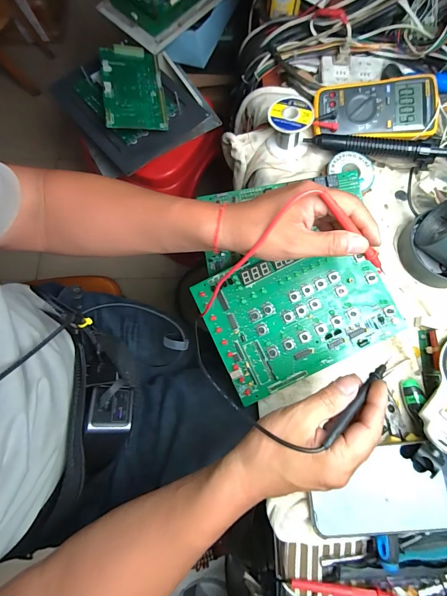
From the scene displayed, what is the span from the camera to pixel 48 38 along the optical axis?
121.2 cm

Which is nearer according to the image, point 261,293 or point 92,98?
point 261,293

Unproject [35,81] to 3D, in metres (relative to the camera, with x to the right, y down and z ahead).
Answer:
(-0.787, -0.922, 1.250)

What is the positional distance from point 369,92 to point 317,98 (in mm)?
76

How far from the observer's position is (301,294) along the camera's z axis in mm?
389

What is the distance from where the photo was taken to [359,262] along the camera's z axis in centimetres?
37.7

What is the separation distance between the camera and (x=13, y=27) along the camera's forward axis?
114.9cm

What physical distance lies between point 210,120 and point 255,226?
0.564m

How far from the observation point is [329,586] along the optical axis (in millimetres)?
377

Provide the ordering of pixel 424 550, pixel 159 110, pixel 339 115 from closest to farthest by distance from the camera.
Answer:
1. pixel 424 550
2. pixel 339 115
3. pixel 159 110

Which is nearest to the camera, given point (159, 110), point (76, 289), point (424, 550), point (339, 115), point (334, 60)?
point (76, 289)

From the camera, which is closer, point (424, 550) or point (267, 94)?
point (424, 550)

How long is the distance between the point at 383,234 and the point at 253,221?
0.276m

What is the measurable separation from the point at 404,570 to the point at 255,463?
232 millimetres

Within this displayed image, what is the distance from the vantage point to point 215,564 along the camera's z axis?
97.4cm

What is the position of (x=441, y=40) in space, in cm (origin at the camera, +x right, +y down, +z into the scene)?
(34.0, -40.2, 42.4)

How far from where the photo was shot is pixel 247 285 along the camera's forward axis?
398 millimetres

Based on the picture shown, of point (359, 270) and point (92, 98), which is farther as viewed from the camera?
point (92, 98)

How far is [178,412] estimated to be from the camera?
45.8 centimetres

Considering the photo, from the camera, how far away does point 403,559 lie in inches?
14.48

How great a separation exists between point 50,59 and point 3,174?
141.2 centimetres

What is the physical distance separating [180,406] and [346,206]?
344mm

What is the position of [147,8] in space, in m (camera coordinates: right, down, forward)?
(-0.168, -0.644, 0.624)
